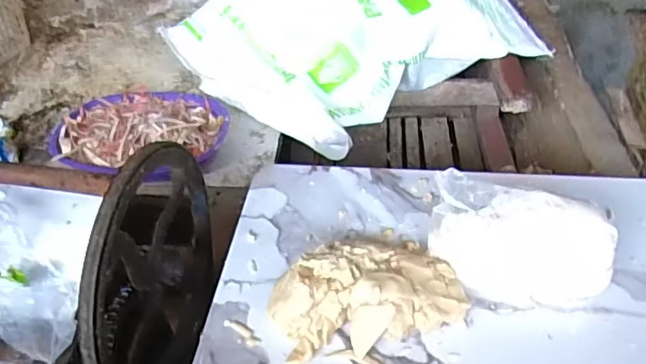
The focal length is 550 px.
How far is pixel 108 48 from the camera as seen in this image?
1.287 metres

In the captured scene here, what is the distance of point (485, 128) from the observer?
1204 mm

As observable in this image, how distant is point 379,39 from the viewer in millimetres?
1002

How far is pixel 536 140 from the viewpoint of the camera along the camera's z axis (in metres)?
1.199

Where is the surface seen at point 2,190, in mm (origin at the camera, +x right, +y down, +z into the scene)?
(-325, 9, 554)

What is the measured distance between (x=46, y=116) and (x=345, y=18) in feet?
2.102

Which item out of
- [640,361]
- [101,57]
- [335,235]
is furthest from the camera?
[101,57]

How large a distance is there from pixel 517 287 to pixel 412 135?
80.1 cm

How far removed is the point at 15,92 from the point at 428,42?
0.876m

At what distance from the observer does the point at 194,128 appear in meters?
0.940

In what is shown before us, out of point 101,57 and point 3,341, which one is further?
point 101,57

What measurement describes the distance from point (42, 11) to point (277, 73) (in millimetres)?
797

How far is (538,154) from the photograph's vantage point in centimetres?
118.0

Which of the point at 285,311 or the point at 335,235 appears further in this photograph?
the point at 335,235

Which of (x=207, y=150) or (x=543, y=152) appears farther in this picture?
(x=543, y=152)

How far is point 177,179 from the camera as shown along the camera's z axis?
59.0cm

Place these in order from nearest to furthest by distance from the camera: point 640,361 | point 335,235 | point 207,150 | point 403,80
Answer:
point 640,361 < point 335,235 < point 207,150 < point 403,80

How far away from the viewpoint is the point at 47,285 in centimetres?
52.6

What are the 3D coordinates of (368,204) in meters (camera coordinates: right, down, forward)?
(0.051, 0.024, 0.614)

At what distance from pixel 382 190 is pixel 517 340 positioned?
21.9 centimetres

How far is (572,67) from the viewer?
116.8 centimetres

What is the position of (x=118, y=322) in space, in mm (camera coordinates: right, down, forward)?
(-191, 131, 515)

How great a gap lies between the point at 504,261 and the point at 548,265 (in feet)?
0.126
